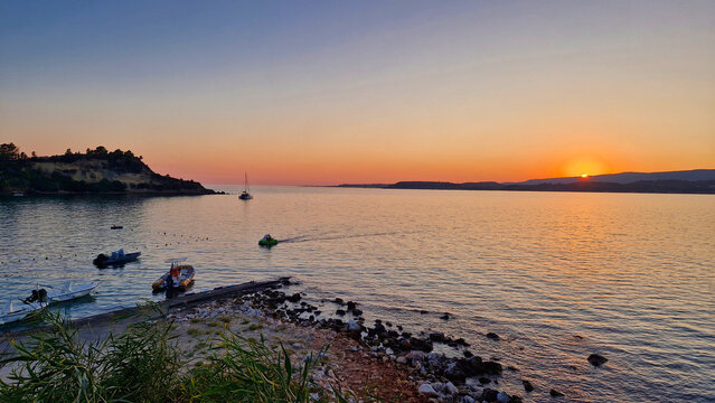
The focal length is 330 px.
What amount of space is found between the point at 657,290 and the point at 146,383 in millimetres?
43325

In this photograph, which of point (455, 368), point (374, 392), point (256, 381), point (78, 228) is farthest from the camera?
point (78, 228)

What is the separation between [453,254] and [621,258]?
2408cm

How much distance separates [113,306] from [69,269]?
1866cm

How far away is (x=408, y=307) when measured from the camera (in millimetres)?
27922

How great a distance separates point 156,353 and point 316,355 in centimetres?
1308

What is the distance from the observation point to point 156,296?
30703mm

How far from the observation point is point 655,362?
19703 millimetres

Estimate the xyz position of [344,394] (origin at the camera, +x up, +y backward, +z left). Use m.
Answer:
(-8.19, -14.05, 0.57)

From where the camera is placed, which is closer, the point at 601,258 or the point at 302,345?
the point at 302,345

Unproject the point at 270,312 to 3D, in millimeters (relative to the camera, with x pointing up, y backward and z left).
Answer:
(-8541, -25422, 6696)

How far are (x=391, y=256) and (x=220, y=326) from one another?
30790mm

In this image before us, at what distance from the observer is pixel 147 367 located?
21.8ft

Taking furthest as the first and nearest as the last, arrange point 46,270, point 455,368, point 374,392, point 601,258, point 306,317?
point 601,258 → point 46,270 → point 306,317 → point 455,368 → point 374,392

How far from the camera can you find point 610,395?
1656 cm

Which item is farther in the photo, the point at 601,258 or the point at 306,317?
the point at 601,258

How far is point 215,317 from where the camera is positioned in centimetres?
2347

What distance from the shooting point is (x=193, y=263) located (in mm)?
43312

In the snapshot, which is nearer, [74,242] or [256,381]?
[256,381]

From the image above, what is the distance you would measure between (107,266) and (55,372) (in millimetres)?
44777

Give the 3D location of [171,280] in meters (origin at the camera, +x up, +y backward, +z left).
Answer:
(-7.59, -31.88, 17.87)

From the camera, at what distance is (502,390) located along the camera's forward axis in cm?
1638

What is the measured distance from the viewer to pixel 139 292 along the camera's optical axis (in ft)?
104
